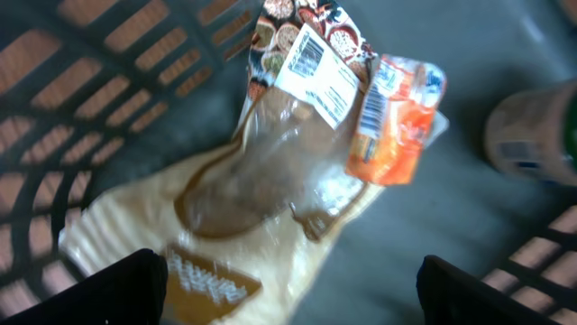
Which of left or right would make the claim 'the orange packet located at x=406, y=93 isn't on the gripper's ___' the truth, judging by the camera view?
A: left
B: right
A
To switch this shot from landscape to portrait, suppose you rotate it a quarter turn to the left, counterclockwise. Would the orange packet located at x=406, y=93 then sit above or below the barcode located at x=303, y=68?
A: below
B: above
B
